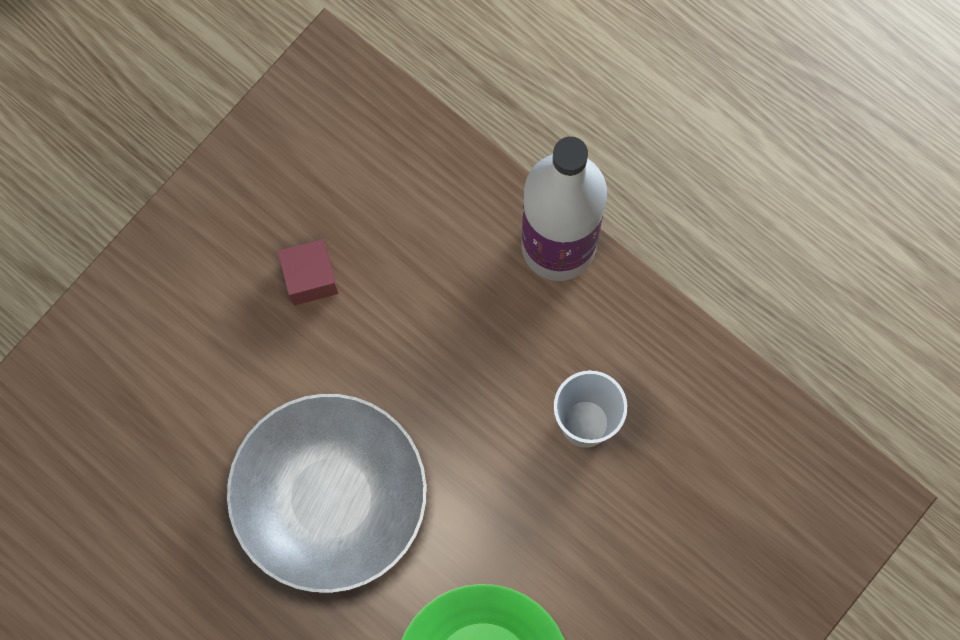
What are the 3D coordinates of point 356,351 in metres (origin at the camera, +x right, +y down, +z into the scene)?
(-0.124, 0.032, 1.809)

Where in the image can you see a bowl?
(326,493)

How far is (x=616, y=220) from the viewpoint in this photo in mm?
2581

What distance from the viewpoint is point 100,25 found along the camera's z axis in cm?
265.3

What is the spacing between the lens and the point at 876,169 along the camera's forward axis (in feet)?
8.510

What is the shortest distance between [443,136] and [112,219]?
34.68 inches

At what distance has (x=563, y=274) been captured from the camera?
1.797 metres

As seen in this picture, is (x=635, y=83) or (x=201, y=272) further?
(x=635, y=83)

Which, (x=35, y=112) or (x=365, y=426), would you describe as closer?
(x=365, y=426)

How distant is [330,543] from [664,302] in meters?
0.412

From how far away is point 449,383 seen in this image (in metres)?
1.801

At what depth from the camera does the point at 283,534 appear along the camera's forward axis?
1760mm

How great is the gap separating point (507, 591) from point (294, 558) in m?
0.209

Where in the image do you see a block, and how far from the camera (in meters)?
[308,272], 1.779 meters

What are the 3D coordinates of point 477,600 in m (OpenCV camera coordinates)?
(-0.002, 0.271, 1.740)

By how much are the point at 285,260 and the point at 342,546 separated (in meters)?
0.287

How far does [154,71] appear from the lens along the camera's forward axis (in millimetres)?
2637

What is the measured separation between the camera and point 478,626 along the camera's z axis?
174.4 centimetres

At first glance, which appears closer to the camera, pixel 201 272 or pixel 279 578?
pixel 279 578
